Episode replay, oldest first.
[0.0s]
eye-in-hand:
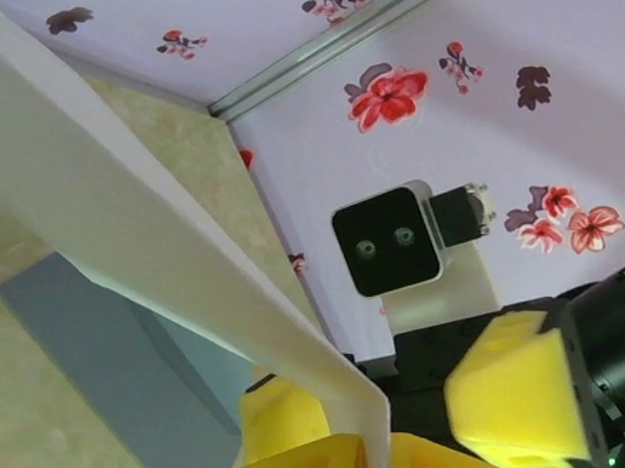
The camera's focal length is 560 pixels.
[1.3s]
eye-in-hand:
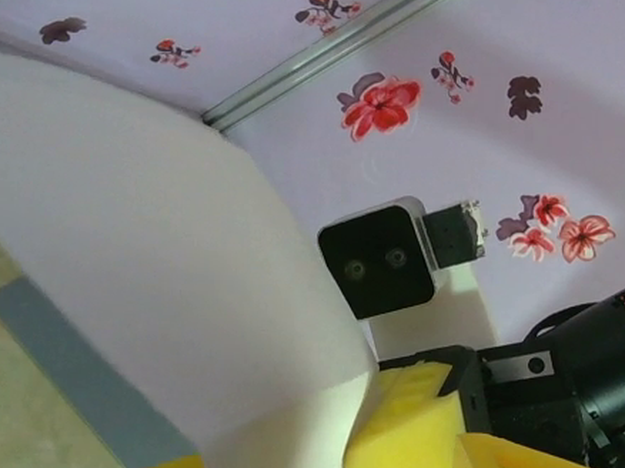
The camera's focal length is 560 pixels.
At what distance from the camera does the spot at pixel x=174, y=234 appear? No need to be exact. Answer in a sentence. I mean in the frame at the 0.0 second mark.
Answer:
The range from the camera to the spot at pixel x=174, y=234 is 8cm.
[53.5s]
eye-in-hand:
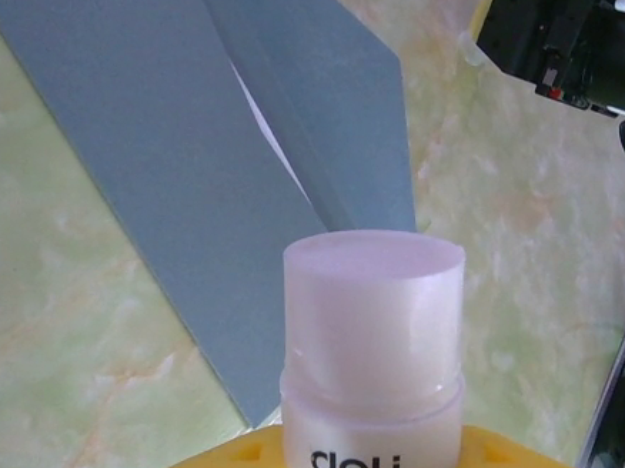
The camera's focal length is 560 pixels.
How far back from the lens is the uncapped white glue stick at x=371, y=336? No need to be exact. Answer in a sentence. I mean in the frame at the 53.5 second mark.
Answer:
The uncapped white glue stick at x=371, y=336 appears at a camera distance of 6cm.
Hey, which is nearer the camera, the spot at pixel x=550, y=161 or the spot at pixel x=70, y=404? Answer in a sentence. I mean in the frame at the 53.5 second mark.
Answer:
Between the spot at pixel x=550, y=161 and the spot at pixel x=70, y=404, the one closer to the camera is the spot at pixel x=70, y=404.
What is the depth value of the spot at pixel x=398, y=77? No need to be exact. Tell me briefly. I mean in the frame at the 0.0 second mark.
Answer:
The spot at pixel x=398, y=77 sits 77cm from the camera.
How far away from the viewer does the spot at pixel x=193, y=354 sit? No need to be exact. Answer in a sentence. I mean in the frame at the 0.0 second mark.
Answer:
The z-distance from the camera to the spot at pixel x=193, y=354 is 49cm.
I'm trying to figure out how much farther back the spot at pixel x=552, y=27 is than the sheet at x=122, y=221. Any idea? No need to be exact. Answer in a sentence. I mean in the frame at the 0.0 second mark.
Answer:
From the camera, the spot at pixel x=552, y=27 is more distant than the sheet at x=122, y=221 by 62cm.
